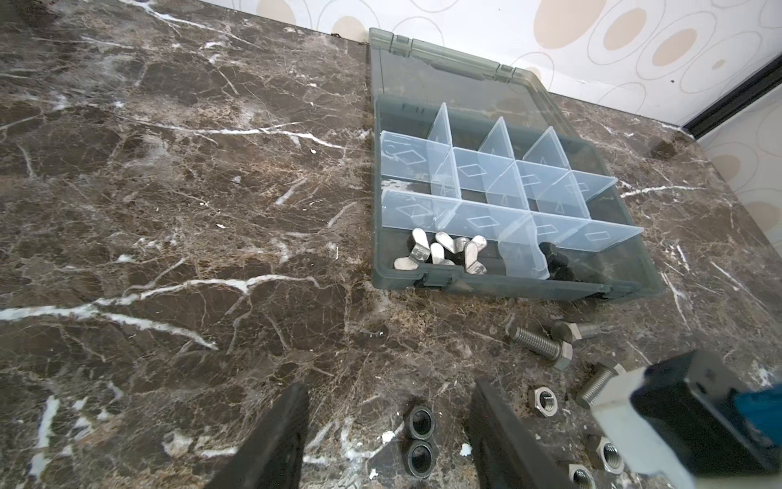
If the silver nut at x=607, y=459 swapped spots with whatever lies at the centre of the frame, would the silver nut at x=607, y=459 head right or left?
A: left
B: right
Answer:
A: left
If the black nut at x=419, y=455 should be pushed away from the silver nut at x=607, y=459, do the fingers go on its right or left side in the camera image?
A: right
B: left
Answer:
A: right
